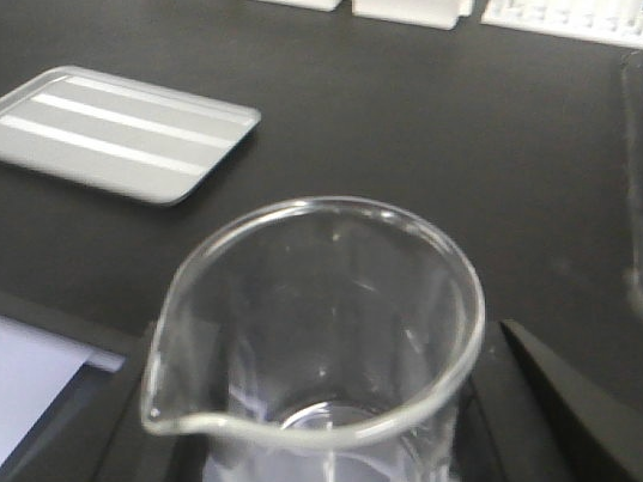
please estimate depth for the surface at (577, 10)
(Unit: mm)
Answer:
733 mm
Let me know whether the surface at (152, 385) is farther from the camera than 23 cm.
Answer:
no
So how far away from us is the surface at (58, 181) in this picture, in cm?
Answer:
50.1 cm
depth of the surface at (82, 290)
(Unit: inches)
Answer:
16.4 in
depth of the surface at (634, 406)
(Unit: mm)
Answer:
353 mm
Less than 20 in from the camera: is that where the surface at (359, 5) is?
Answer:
no
